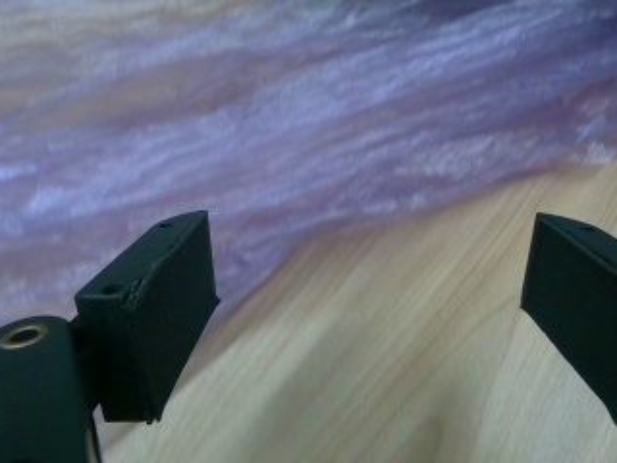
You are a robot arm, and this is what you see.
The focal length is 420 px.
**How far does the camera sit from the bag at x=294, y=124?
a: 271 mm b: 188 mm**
b

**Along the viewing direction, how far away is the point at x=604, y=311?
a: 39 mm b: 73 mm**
b

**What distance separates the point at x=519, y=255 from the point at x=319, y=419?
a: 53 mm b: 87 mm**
b

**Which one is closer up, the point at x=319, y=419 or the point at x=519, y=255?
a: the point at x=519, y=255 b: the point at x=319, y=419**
b

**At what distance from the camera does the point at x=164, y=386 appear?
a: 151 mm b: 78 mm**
b

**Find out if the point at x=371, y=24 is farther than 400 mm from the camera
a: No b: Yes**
a

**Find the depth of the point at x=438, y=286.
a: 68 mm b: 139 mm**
b

